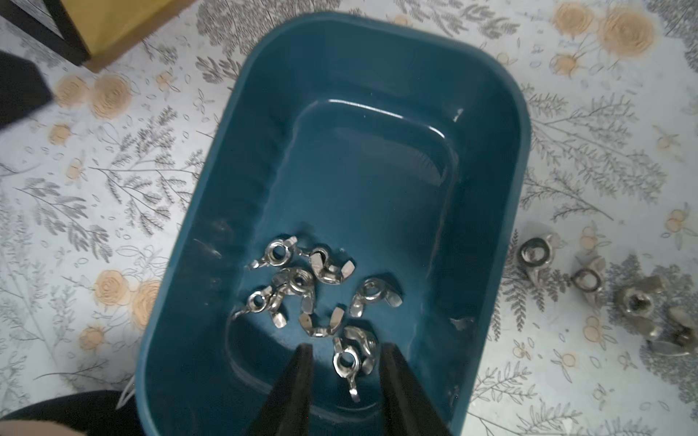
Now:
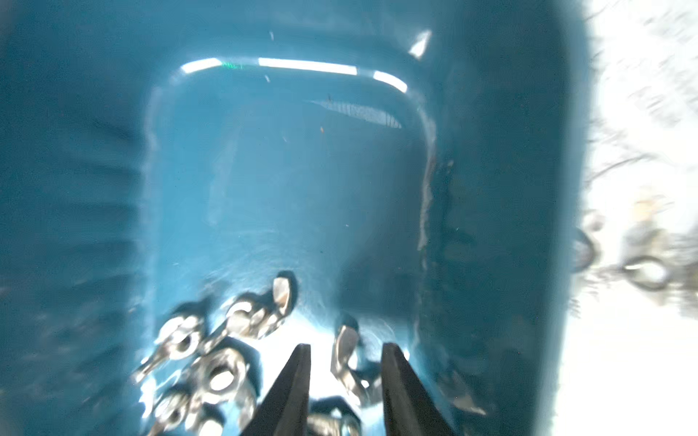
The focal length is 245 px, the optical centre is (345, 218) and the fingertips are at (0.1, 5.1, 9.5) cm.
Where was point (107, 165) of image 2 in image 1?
[272, 142]
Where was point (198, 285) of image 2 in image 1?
[294, 225]
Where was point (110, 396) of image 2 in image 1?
[224, 278]
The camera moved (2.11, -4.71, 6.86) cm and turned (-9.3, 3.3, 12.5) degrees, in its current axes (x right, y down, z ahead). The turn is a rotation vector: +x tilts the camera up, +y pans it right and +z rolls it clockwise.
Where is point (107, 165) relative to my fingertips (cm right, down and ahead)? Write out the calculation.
Same point in image 1: (272, 142)
Lens distortion: small
With the camera's turn undone = (272, 142) rotated by (9.3, -3.3, -12.5) degrees = (231, 115)
Disparity in x = 231 - 107 = 124 px
Pixels from centre = 231 - 345 = -114 px
Depth = (focal length × move right - pixels from centre × move ahead) / disparity = (245 × 2.11 - (-114) × 6.86) / 124 = (516.95 - (-782.04)) / 124 = 1298.99 / 124 = 10.5 cm
Right of the camera ≈ -10.2 cm
Down from the camera ≈ -2.1 cm
From the fingertips = (right, down, depth) - fingertips = (-10.2, -2.1, 10.5) - (0.1, 5.1, 9.5) = (-10.3, -7.2, 1.0) cm
Between the fingers? no
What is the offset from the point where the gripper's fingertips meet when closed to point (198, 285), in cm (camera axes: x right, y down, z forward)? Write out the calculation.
Same point in image 1: (294, 225)
Lens distortion: small
With the camera's turn undone = (294, 225) rotated by (9.3, -3.3, -12.5) degrees = (277, 198)
Disparity in y = 198 - 285 = -87 px
Pixels from centre = 198 - 218 = -20 px
Depth = (focal length × move down - pixels from centre × move ahead) / disparity = (245 × (-4.71) - (-20) × 6.86) / (-87) = (-1153.95 - (-137.2)) / (-87) = -1016.75 / (-87) = 11.7 cm
Right of the camera ≈ -7.1 cm
Down from the camera ≈ 3.0 cm
From the fingertips = (right, down, depth) - fingertips = (-7.1, 3.0, 11.7) - (0.1, 5.1, 9.5) = (-7.2, -2.1, 2.2) cm
Between the fingers? no
